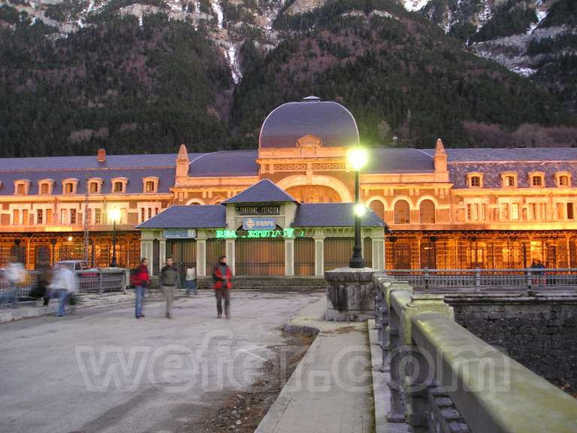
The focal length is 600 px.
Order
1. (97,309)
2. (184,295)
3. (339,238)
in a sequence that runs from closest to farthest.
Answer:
1. (97,309)
2. (184,295)
3. (339,238)

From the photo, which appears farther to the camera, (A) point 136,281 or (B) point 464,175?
(B) point 464,175

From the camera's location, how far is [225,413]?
24.1 ft

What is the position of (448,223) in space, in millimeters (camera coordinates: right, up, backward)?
(14259, -637, -53500)

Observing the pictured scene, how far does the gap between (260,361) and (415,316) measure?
6.96 meters

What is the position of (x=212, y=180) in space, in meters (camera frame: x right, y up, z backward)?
(-7.28, 3.48, -57.19)

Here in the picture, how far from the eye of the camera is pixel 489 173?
57.3 meters

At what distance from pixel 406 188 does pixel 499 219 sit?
934 cm

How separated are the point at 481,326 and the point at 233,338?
14108 mm

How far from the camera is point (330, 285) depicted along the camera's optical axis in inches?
626

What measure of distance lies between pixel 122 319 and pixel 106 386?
9354mm

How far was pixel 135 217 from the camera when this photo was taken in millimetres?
60562

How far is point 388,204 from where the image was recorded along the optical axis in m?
55.5

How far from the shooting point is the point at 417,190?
55281 millimetres

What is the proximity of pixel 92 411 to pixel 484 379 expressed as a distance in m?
6.21

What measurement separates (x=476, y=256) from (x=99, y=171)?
38.6 meters

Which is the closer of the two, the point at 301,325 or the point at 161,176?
the point at 301,325

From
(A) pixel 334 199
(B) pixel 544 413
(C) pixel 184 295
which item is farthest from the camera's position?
(A) pixel 334 199

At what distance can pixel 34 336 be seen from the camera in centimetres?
1373

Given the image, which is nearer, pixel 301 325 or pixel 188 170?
pixel 301 325

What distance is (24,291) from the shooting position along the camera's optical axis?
73.8 feet

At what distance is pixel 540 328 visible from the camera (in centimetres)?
2422

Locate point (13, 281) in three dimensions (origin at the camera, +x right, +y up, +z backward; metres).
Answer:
(-8.75, -2.06, -19.03)
